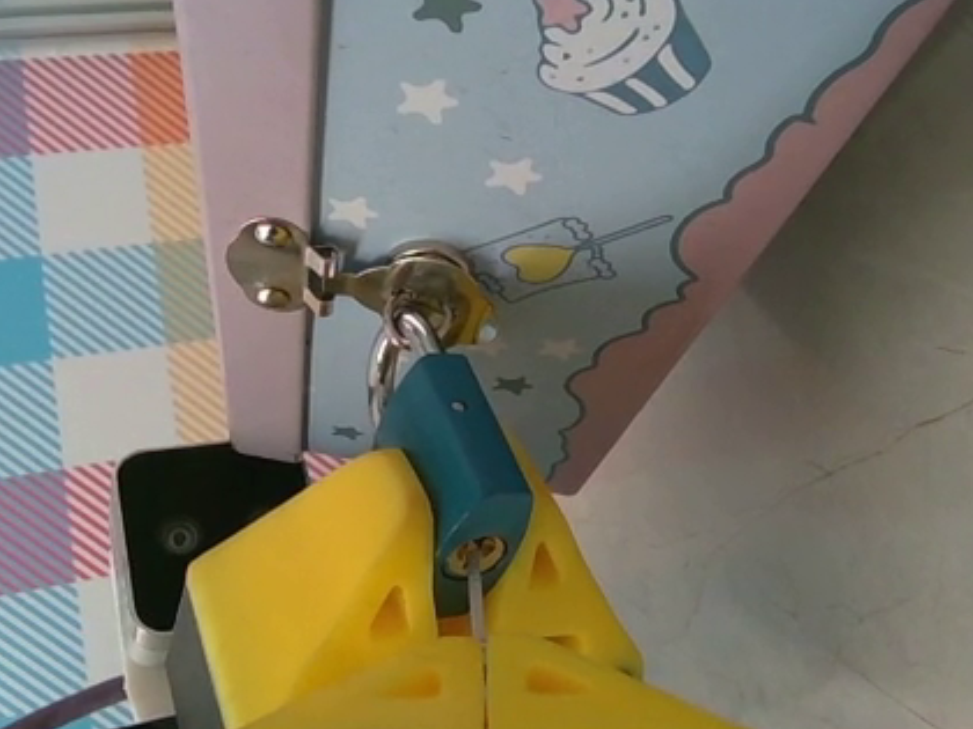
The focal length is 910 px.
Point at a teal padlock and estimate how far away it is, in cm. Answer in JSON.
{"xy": [448, 450], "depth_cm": 11.1}
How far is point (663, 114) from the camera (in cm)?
10.9
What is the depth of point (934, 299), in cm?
15.2
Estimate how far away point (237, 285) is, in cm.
14.7
